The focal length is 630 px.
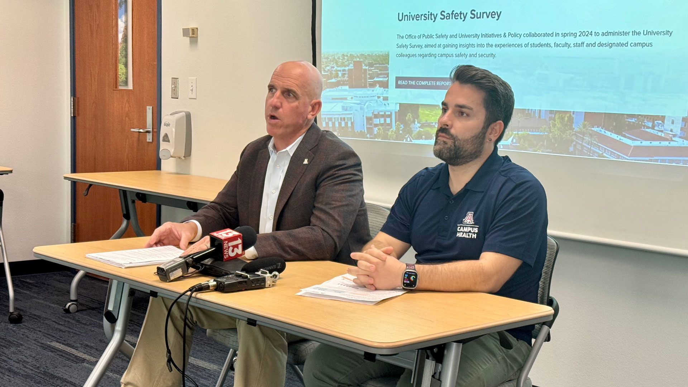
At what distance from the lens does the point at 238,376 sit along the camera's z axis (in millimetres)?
1849

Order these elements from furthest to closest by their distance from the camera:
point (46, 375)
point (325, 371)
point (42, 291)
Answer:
point (42, 291) → point (46, 375) → point (325, 371)

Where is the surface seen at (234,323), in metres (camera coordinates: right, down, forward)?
(-0.37, 0.44, 2.10)

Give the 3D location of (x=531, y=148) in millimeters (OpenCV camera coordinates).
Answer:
(822, -197, 2754)

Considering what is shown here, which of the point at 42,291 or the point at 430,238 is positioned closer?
the point at 430,238

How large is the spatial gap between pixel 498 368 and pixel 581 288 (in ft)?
3.69

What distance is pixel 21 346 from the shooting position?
3.38 meters

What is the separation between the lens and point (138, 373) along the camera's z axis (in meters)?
2.01

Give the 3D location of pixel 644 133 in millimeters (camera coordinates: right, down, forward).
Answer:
(1157, -230, 2414)

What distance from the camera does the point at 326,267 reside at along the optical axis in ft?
6.58

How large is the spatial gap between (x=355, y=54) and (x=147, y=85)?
6.44 ft

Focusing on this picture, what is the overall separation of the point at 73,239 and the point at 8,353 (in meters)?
2.09

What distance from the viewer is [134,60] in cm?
467

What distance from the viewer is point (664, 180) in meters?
2.38

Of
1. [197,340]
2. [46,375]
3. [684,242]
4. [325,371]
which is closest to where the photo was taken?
[325,371]

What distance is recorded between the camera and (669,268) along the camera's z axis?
8.04ft

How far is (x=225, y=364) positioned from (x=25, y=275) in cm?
321

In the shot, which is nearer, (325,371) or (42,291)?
(325,371)

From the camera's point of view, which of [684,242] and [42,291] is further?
[42,291]

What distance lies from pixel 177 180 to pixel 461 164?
2.43 m

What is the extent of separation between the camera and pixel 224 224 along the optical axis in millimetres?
2535

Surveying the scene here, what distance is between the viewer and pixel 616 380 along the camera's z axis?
8.57ft

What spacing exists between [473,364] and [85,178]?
9.71 feet
